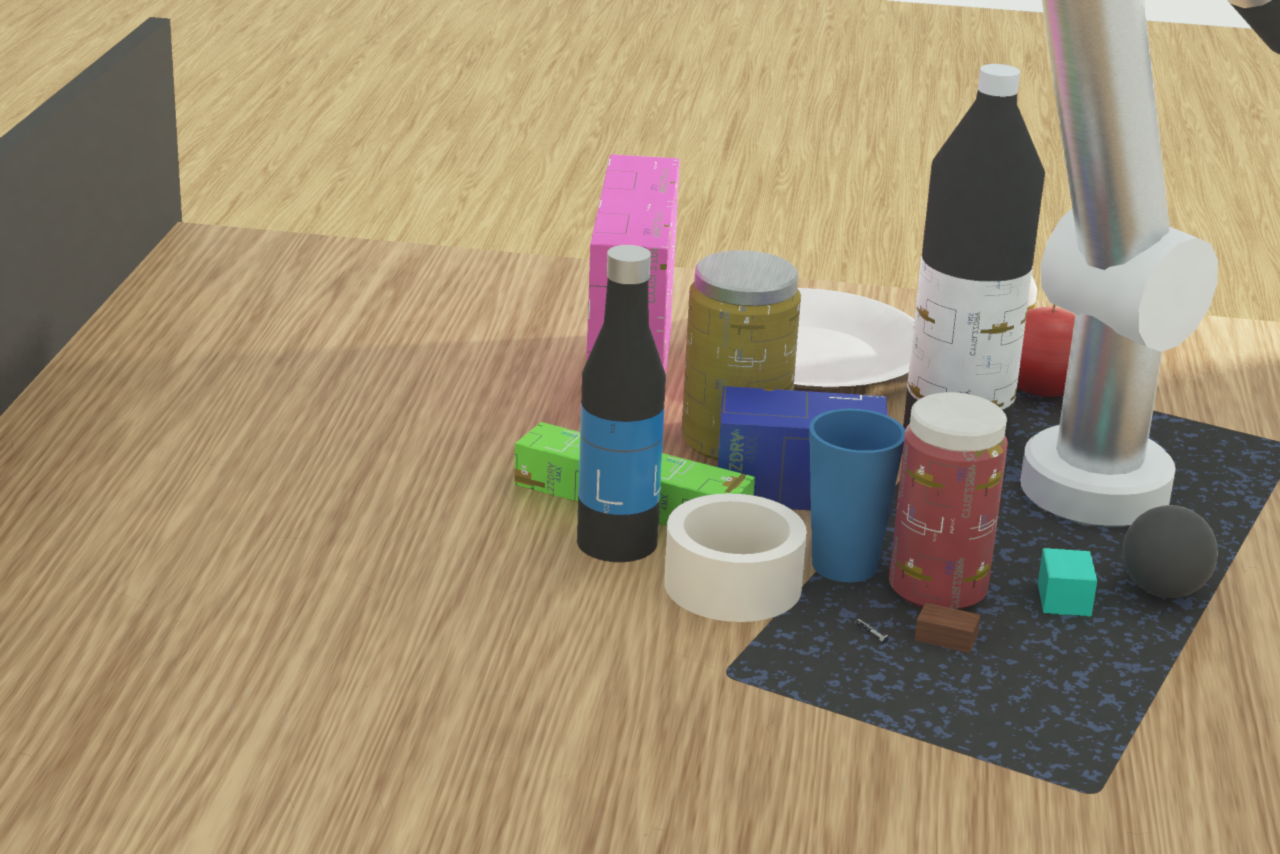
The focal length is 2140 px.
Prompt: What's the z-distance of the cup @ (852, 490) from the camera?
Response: about 1.51 m

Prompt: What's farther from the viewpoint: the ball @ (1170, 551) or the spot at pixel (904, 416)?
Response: the spot at pixel (904, 416)

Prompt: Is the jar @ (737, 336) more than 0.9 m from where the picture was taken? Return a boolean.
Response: true

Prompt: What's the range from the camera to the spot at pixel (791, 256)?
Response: about 4.34 m

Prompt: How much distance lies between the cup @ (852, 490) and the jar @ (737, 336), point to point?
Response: about 0.20 m

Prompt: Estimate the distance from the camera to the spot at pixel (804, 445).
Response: about 1.62 m

